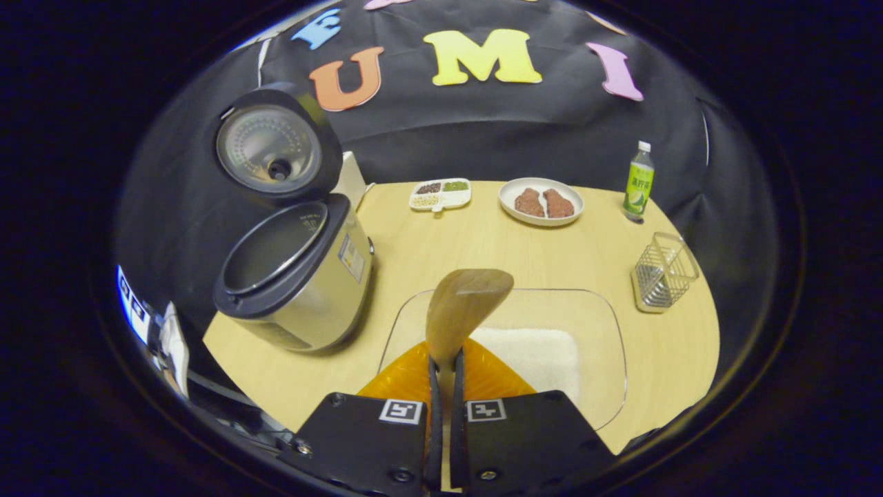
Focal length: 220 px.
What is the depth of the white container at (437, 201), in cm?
57.5
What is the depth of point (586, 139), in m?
0.528
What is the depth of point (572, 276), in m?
0.316
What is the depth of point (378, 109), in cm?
59.3
